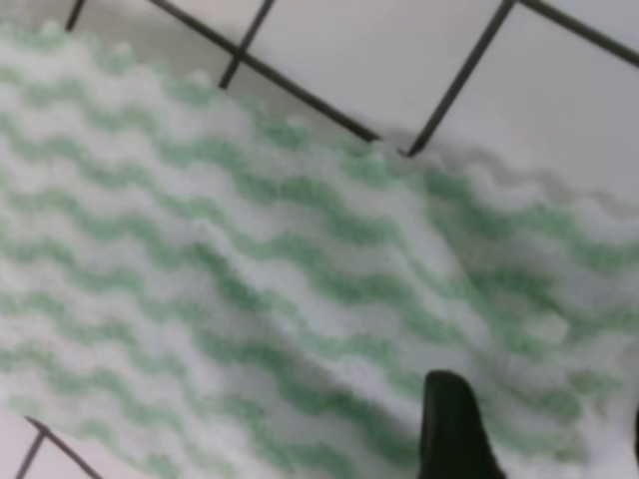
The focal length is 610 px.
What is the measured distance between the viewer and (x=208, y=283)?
15.6cm

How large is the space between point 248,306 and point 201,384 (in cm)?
2.3

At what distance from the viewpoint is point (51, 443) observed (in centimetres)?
18.0

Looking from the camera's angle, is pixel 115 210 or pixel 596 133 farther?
pixel 115 210

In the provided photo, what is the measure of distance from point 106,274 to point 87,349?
0.072 ft

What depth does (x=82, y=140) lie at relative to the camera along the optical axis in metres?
0.164

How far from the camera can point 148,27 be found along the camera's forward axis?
15.8cm

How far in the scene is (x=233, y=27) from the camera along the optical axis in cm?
15.3

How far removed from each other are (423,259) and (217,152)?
0.188 ft

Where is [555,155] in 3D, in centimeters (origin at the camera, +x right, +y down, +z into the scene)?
(5.4, -2.2, 13.4)

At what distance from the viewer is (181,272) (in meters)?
0.158

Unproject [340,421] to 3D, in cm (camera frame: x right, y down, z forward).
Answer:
(0.8, 4.0, 14.9)

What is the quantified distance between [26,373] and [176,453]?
0.050 meters

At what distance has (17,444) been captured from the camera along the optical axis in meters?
0.182

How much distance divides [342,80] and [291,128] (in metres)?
0.017

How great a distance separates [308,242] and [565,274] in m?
0.059

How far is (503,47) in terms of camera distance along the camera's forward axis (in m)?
0.135

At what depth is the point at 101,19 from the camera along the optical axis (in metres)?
0.162

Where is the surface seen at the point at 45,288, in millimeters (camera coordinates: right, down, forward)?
(-73, 9, 170)
